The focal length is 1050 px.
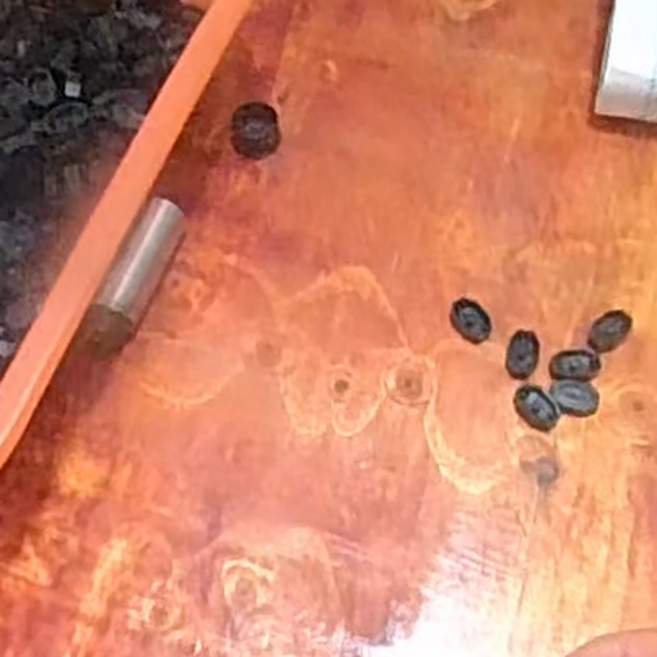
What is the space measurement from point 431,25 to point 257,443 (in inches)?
10.56

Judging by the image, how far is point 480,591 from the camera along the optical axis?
44.3cm

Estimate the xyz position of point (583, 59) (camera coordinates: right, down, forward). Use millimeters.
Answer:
(139, -147, 575)

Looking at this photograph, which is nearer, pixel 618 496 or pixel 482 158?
pixel 618 496

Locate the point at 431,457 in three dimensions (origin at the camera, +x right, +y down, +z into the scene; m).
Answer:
(0.046, 0.057, 0.470)

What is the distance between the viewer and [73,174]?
0.495m

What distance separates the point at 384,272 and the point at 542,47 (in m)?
0.171

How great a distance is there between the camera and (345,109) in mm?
564

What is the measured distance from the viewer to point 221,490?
0.463 meters

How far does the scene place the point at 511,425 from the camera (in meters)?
0.476

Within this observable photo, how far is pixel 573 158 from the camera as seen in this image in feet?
1.790

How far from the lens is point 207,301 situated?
50.5cm

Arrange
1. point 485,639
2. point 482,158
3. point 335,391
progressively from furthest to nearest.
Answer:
1. point 482,158
2. point 335,391
3. point 485,639

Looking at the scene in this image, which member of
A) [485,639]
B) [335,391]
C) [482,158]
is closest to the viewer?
[485,639]

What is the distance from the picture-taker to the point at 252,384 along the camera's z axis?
1.591 feet

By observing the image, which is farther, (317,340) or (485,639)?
(317,340)

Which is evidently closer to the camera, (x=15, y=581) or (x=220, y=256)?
(x=15, y=581)

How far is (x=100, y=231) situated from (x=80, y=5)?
16.9 cm

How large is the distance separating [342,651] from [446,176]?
24.5 centimetres

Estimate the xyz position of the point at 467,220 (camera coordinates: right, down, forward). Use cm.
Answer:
(7.0, -5.4, 52.8)

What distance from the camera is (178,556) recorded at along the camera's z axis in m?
0.449

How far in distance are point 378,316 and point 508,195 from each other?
0.322ft

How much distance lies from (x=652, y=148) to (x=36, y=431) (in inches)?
13.39
